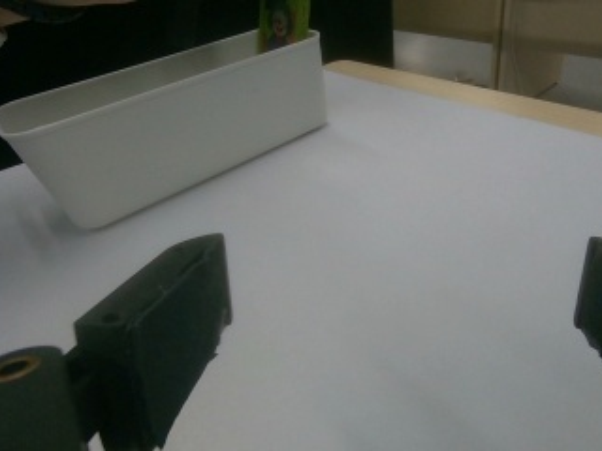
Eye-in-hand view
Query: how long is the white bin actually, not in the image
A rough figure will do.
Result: 10 inches
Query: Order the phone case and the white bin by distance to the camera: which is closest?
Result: the white bin
